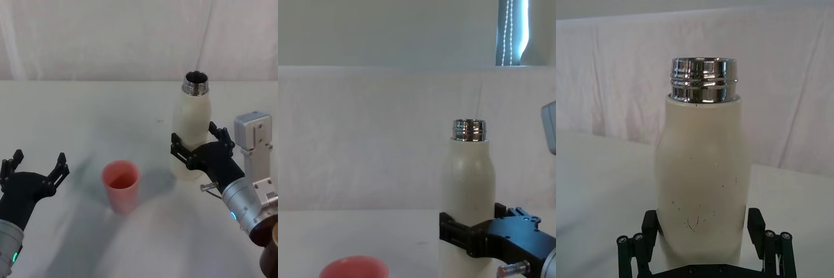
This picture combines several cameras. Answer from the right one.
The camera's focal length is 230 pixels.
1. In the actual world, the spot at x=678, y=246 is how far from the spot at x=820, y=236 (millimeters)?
241
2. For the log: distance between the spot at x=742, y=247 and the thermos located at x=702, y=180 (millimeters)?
196
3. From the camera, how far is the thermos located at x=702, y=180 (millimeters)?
137
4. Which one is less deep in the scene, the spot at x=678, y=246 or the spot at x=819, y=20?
spot at x=678, y=246
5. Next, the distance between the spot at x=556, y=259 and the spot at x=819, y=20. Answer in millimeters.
548
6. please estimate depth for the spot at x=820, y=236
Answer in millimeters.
300
